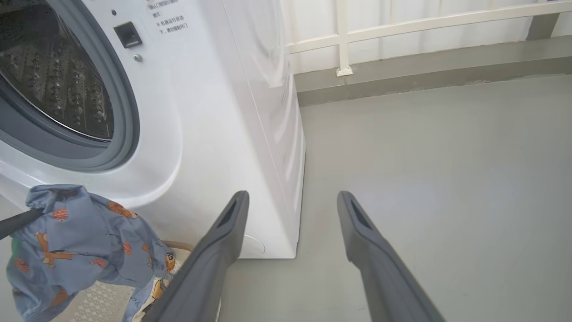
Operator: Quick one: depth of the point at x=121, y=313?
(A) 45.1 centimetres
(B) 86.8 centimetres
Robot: (A) 45.1 centimetres
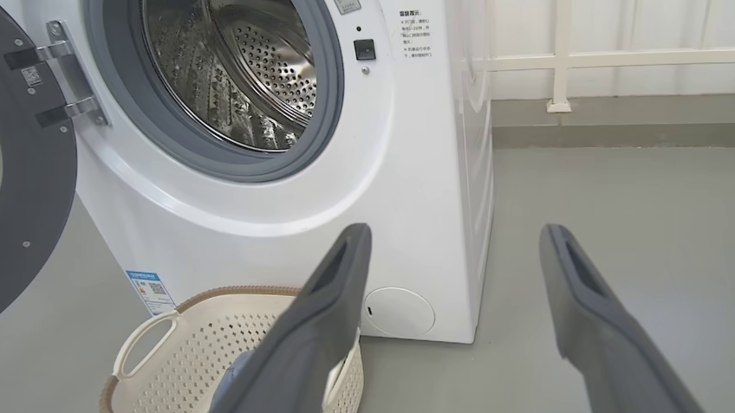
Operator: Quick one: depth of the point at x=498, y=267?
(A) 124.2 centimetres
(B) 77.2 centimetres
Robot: (B) 77.2 centimetres
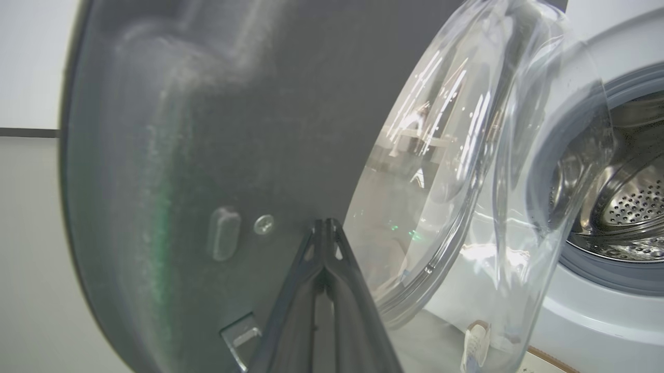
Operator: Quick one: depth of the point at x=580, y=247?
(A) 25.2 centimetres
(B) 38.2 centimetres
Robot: (B) 38.2 centimetres
